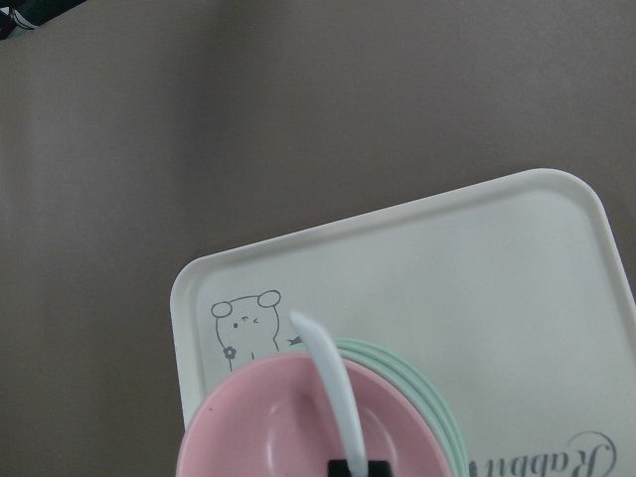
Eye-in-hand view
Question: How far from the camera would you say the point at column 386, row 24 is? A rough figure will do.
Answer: Roughly 0.36 m

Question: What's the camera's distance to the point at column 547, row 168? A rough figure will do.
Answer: Roughly 0.30 m

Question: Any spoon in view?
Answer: Yes

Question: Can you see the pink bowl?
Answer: Yes

